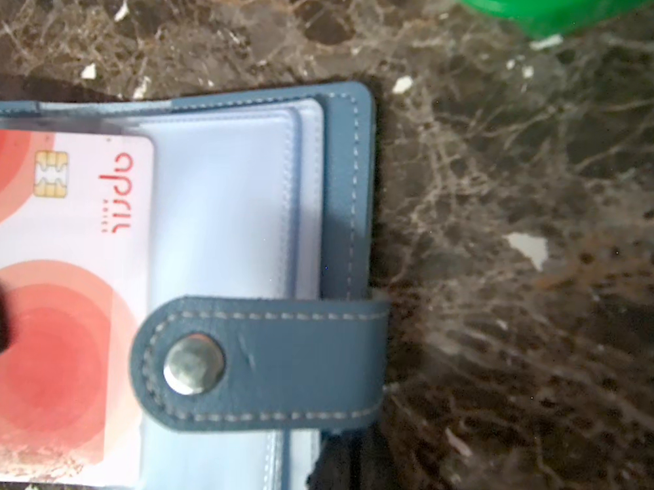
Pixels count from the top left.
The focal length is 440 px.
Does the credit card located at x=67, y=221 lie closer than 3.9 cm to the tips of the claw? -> no
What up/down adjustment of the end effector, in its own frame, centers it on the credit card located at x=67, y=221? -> up: 3.4 cm
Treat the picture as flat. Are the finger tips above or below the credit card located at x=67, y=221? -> below
